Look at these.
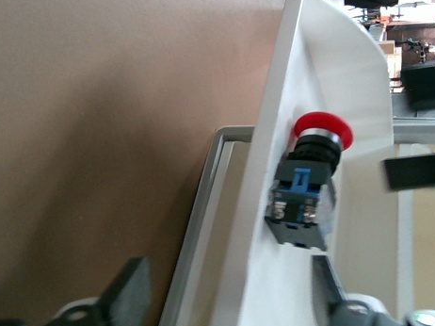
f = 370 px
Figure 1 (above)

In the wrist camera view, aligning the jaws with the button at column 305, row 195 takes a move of 3.7 cm to the right and 2.7 cm up.
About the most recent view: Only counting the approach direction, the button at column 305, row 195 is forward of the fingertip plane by 2.8 cm.
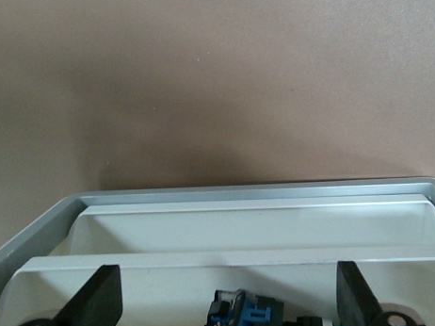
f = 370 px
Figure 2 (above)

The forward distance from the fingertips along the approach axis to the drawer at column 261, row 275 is 3.0 cm.
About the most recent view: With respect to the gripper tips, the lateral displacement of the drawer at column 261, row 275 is 1.4 cm to the right.
